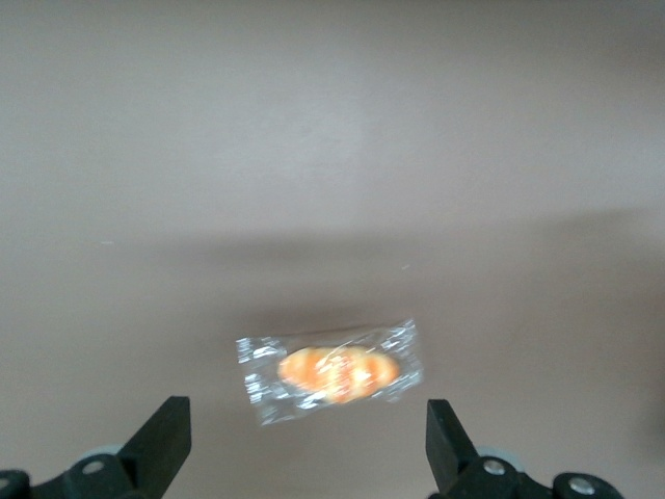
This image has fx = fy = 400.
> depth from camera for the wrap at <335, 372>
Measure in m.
Approximately 0.462m
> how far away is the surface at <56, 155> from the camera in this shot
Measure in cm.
Approximately 42.1cm
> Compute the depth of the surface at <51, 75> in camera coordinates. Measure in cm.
Approximately 40.8cm
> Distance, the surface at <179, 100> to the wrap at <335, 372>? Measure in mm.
Approximately 342mm
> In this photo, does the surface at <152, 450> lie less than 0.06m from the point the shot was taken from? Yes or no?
No
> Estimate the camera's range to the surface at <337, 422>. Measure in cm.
Approximately 49.4cm
